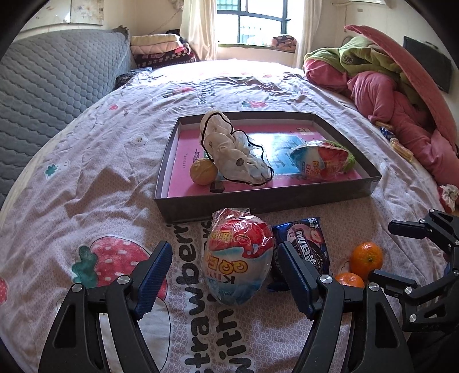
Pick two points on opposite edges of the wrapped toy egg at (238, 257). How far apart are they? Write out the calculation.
Physical span ~ 4.8 cm
Endpoints: (204, 250), (271, 264)
Apparent span = sqrt((271 - 204)**2 + (264 - 250)**2) = 68 px
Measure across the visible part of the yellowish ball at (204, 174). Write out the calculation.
Physical span ~ 3.3 cm
Endpoints: (194, 161), (211, 183)
Apparent span = sqrt((211 - 194)**2 + (183 - 161)**2) = 28 px
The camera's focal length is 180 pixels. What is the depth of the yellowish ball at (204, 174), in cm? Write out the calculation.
Distance = focal length * physical span / apparent span = 180 * 3.3 / 28 = 21.2 cm
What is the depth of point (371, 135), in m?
0.349
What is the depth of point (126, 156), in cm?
26.3
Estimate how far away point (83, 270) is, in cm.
13.3
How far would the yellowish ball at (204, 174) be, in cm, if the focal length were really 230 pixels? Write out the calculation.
Distance = focal length * physical span / apparent span = 230 * 3.3 / 28 = 27.1 cm
